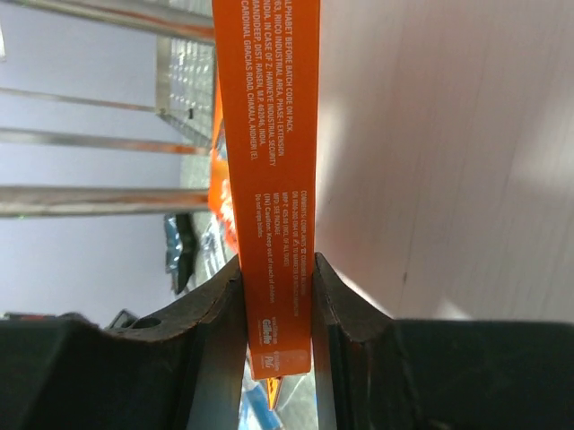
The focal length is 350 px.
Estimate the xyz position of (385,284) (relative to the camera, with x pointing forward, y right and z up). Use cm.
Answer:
(16.9, 4.4, -3.4)

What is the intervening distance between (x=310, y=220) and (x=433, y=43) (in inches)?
3.73

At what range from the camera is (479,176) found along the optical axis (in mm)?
125

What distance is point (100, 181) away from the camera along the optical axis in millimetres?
818

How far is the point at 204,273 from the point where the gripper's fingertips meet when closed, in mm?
576

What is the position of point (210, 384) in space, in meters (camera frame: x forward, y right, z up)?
(0.068, -0.016, -0.033)

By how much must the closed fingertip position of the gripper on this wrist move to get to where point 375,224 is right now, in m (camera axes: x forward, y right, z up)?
(0.025, 0.045, 0.013)

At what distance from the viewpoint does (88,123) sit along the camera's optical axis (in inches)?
30.24

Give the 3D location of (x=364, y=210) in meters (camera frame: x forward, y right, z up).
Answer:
(0.181, 0.036, 0.001)

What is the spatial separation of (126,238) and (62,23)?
19.13 inches

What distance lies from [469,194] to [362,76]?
85mm

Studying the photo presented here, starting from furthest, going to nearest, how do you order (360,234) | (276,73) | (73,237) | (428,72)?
(73,237)
(360,234)
(428,72)
(276,73)

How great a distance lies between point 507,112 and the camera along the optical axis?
0.115 meters

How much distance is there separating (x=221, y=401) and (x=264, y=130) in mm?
65

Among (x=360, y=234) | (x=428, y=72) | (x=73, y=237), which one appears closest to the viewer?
(x=428, y=72)

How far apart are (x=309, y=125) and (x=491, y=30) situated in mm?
79

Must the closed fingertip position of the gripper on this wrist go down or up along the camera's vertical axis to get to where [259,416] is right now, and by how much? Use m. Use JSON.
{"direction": "down", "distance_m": 0.233}

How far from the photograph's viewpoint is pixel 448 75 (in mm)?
135

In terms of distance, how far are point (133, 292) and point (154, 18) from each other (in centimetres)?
82.9

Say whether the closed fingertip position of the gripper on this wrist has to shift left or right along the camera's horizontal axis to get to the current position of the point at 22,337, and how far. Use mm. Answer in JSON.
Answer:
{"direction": "left", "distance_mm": 20}

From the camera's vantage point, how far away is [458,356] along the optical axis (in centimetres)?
3.1

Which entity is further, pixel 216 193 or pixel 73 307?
pixel 73 307

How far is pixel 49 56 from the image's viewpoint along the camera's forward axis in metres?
0.697

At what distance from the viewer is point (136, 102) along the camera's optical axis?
0.796m

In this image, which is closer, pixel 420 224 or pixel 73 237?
pixel 420 224

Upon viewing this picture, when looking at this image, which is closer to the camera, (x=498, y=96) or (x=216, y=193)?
(x=498, y=96)

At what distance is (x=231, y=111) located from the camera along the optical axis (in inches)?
3.38
